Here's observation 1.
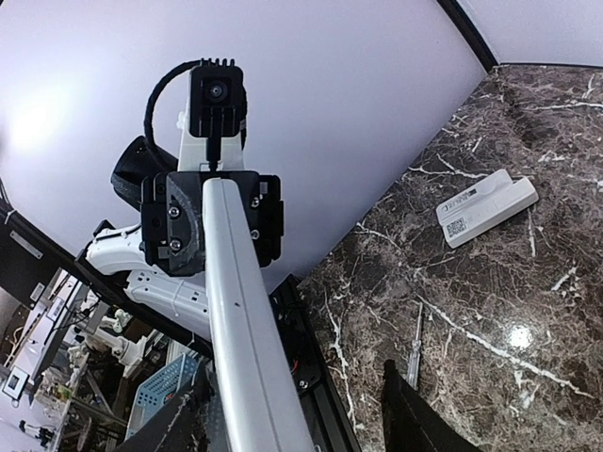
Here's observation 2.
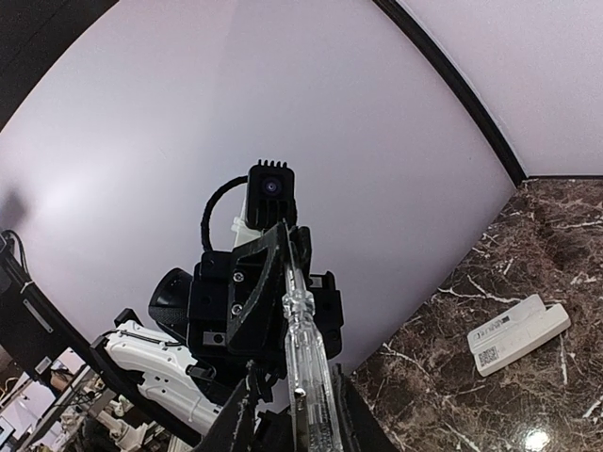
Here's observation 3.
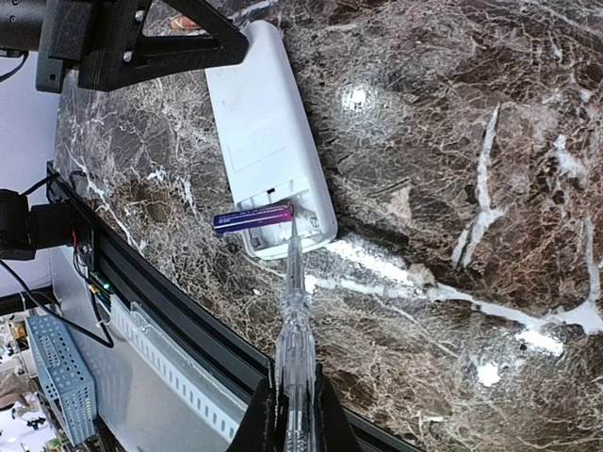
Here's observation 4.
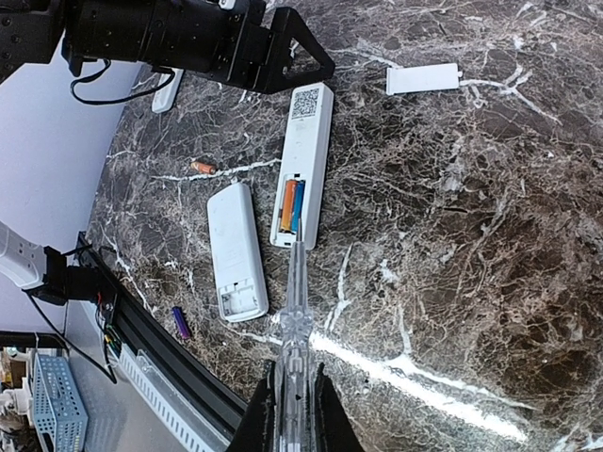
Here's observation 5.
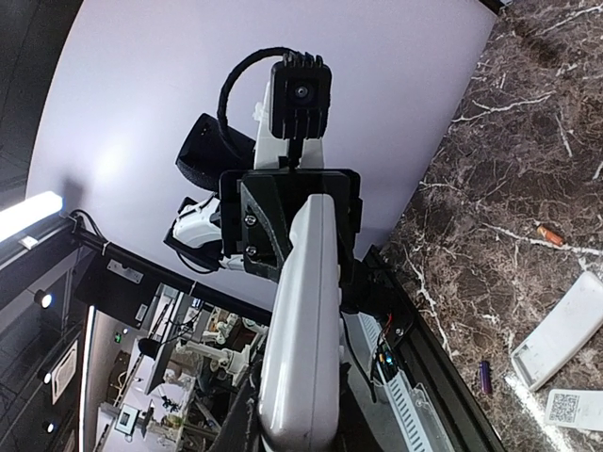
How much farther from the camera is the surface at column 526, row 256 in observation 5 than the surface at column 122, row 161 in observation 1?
0.073 meters
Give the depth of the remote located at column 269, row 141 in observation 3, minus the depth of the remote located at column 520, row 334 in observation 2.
-0.193 meters
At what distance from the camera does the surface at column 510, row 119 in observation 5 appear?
0.444 meters
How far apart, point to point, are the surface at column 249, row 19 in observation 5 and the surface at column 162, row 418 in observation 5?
3.482 meters
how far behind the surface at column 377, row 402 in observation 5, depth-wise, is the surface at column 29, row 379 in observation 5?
3.077 meters
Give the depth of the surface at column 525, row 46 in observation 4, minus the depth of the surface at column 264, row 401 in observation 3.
0.105 meters
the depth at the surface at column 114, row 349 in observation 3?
0.375 meters
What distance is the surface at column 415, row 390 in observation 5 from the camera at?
0.414 meters
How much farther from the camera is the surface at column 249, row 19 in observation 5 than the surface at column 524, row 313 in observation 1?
0.307 meters
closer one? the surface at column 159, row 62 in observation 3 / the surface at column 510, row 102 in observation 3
the surface at column 510, row 102 in observation 3
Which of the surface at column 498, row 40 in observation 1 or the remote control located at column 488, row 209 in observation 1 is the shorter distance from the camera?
the remote control located at column 488, row 209 in observation 1
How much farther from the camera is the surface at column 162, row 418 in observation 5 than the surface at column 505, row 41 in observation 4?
2.558 meters
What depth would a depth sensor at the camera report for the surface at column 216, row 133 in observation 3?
0.206 meters
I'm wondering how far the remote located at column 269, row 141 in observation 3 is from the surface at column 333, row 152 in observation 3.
0.032 meters
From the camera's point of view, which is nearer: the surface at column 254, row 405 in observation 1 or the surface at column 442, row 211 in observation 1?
the surface at column 254, row 405 in observation 1
